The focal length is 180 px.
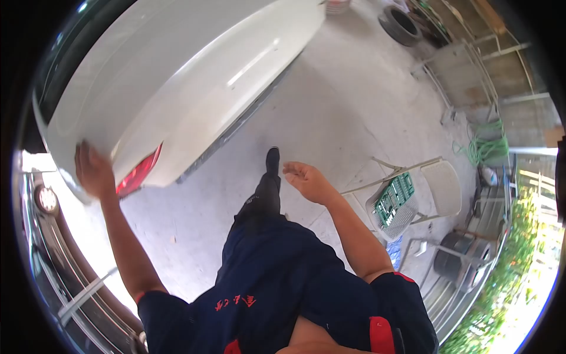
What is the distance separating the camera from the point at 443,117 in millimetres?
1795

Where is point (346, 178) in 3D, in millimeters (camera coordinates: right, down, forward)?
(456, -34, 1544)

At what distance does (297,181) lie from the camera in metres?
0.436

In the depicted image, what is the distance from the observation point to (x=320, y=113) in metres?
1.472

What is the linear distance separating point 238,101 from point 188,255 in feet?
4.541

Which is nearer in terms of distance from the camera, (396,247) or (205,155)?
(205,155)

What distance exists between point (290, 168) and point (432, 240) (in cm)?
247.7

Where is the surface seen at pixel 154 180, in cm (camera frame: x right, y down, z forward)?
(-47.7, -0.6, 47.8)

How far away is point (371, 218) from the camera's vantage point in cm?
111.1

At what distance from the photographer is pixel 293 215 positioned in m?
1.390

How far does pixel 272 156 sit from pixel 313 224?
650mm

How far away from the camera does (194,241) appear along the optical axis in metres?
1.303

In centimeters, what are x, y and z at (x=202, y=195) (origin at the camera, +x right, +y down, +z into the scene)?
(-71.8, 10.4, 128.0)

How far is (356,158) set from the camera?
1.534m

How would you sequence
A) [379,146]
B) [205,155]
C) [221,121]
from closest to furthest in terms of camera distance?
[221,121], [205,155], [379,146]

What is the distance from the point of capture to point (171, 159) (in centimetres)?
49.6

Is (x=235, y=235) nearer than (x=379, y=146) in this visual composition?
Yes

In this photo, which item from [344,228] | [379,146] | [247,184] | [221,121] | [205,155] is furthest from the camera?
[379,146]

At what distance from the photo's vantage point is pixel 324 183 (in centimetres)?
42.1

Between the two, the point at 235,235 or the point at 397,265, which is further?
the point at 397,265

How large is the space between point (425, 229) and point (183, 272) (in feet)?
8.970

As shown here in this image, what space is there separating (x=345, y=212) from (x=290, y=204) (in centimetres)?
96.4

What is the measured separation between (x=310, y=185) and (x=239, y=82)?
423 millimetres
